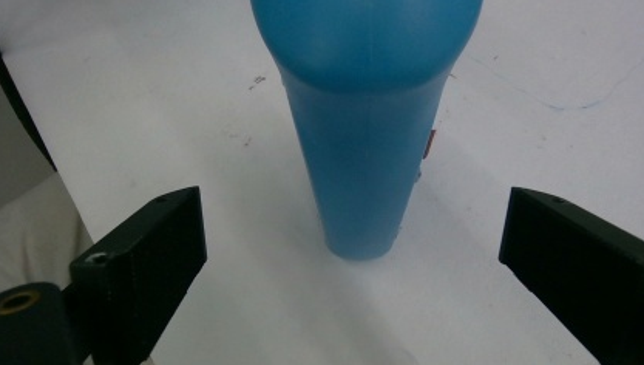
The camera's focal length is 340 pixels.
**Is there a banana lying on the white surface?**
No, there is no banana on the white surface.

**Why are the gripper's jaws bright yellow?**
They're actually black, not yellow.

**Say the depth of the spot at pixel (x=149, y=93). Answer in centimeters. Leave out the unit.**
27.4

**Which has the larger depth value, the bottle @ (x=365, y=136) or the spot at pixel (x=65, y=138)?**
spot at pixel (x=65, y=138)

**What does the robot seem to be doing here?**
It seems to be lining up its gripper to grasp the object standing between its jaws.

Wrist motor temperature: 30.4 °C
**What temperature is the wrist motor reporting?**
30.4 °C

